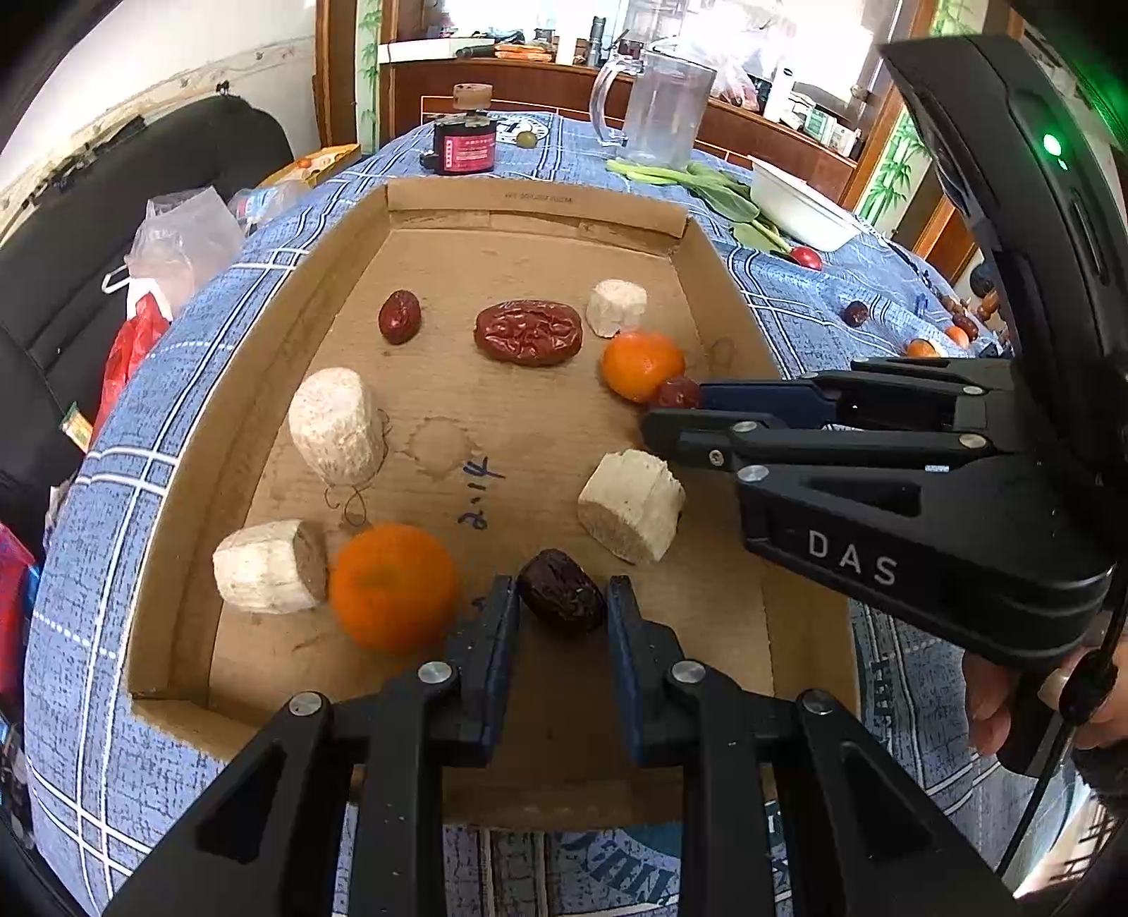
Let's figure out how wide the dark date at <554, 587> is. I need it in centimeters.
Approx. 1.8 cm.
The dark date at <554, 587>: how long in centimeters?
Approx. 2.7 cm.
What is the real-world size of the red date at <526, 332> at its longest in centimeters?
Approx. 4.4 cm.
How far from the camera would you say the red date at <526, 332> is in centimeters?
Approx. 16.7 cm.
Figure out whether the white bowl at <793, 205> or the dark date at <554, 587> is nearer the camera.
The dark date.
